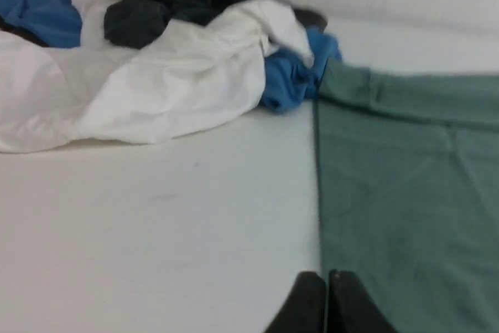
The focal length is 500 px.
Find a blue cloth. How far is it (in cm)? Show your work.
Pixel: (292, 79)
Edges: (283, 48), (316, 96)
Span in pixels = √((316 - 283)² + (96 - 48)²) = 58 px
Actual span ≈ 6.2 cm
Depth = focal length × actual span / span in pixels = 500 × 6.2 / 58 = 53.4 cm
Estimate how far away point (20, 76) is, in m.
0.464
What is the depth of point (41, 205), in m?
0.348
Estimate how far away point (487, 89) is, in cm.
60.8
